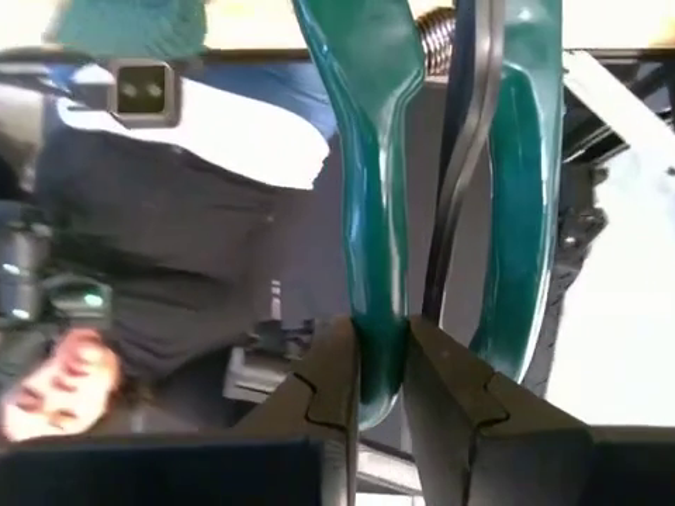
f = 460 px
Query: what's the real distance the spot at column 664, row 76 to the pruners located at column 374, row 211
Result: They're about 411 mm apart.
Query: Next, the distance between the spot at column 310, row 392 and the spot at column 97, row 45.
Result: ~359 mm
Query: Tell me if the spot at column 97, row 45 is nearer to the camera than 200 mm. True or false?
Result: false
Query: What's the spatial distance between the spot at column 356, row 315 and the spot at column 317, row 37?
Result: I get 54 mm.
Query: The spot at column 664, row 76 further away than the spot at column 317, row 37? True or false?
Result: true
